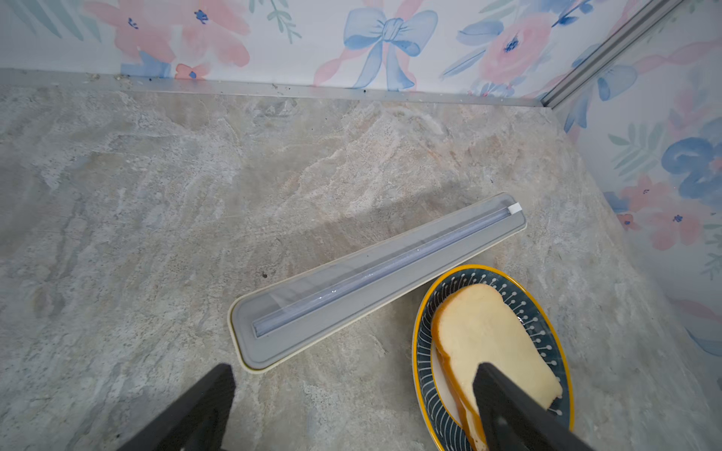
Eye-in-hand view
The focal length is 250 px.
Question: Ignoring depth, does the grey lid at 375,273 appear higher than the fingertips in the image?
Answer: Yes

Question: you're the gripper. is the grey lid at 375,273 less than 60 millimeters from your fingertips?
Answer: No

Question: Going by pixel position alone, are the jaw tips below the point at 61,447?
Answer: No

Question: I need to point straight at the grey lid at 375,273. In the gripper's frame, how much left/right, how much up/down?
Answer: Right by 18 millimeters, then down by 49 millimeters

